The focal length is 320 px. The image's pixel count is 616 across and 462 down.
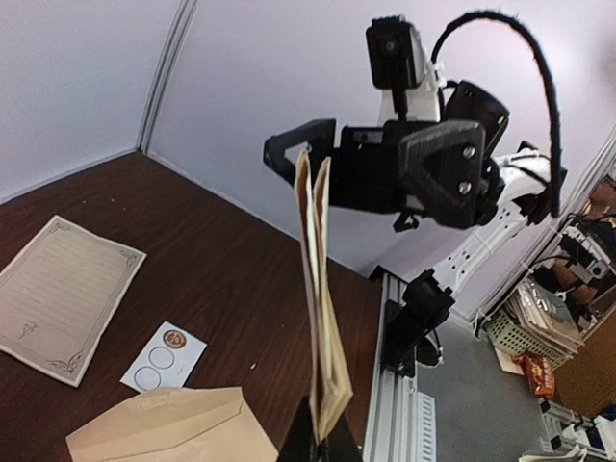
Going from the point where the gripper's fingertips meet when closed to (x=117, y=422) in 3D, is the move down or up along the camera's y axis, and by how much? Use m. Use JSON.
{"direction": "down", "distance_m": 0.134}

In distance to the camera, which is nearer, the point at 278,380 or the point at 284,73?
the point at 278,380

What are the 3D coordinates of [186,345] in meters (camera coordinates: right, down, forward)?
(-0.172, 0.137, 0.389)

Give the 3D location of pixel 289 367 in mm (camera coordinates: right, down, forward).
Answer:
(-39, 182, 442)

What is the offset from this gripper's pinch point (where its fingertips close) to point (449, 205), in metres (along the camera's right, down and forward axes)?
(0.072, -0.072, 0.074)

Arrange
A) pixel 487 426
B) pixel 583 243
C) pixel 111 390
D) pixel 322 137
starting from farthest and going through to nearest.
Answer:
1. pixel 583 243
2. pixel 487 426
3. pixel 111 390
4. pixel 322 137

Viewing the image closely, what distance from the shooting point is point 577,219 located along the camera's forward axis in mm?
594

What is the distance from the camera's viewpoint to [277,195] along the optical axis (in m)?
0.77

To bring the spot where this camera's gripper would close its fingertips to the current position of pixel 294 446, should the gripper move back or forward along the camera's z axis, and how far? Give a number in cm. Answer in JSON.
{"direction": "back", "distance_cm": 2.9}

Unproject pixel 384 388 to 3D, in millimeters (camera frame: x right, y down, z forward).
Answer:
(110, 240, 483)

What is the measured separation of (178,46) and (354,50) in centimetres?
42.9

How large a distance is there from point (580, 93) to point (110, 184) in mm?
1030

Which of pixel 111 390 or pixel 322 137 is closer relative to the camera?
pixel 322 137

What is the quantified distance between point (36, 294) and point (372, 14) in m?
0.76

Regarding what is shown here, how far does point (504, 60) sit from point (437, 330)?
0.61 metres

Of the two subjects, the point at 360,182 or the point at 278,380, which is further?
the point at 278,380

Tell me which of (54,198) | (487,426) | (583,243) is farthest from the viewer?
(583,243)

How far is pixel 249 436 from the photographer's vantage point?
0.33 metres

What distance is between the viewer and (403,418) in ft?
1.45

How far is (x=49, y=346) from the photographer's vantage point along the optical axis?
279 mm

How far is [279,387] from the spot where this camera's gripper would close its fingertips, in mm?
349

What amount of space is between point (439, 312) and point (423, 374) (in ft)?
0.43

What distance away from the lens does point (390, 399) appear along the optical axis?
18.39 inches

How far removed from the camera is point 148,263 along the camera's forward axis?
470 mm

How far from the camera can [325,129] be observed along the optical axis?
220 millimetres

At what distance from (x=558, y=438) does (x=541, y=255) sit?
442 millimetres

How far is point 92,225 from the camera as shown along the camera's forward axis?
46.5cm
